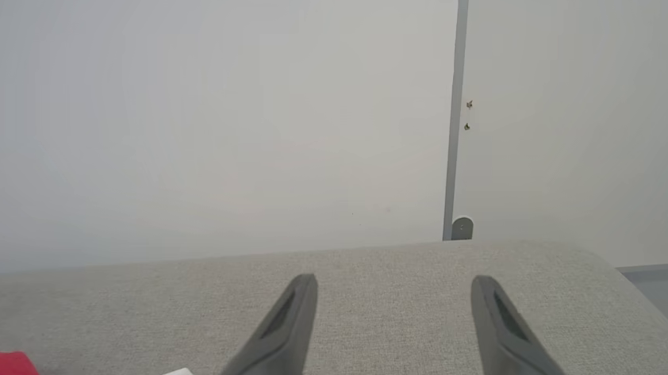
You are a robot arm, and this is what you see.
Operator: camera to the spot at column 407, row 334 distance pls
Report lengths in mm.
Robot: around 346 mm
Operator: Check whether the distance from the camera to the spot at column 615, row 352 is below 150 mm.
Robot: no
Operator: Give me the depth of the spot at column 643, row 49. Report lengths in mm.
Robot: around 586 mm
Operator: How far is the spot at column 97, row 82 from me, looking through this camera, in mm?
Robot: around 584 mm
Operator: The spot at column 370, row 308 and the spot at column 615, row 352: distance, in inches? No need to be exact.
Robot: around 9 in
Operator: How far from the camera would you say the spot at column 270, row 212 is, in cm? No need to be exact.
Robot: around 68 cm
